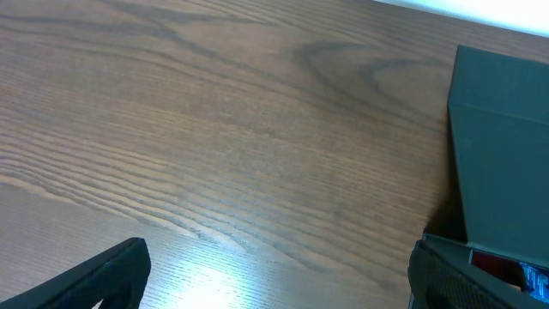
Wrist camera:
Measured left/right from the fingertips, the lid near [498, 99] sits 277 mm right.
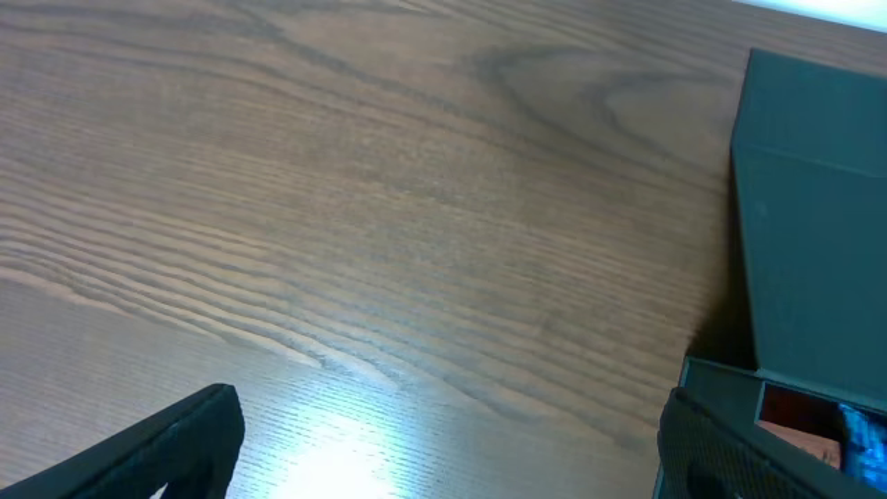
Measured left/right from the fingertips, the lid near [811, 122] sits 278 mm right.
